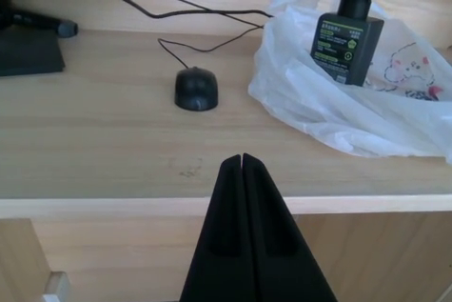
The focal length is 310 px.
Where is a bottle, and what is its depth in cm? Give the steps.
Pixel: (347, 34)
Endpoints: (317, 28), (375, 48)
Span in pixels = √((375 − 317)² + (48 − 28)²) = 61 px
Physical span ≈ 6.7 cm
Depth = focal length × physical span ÷ span in pixels = 310 × 6.7 ÷ 61 = 34.0 cm
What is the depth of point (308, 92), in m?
0.299
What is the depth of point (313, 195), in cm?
24.3
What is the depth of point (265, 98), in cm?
34.6
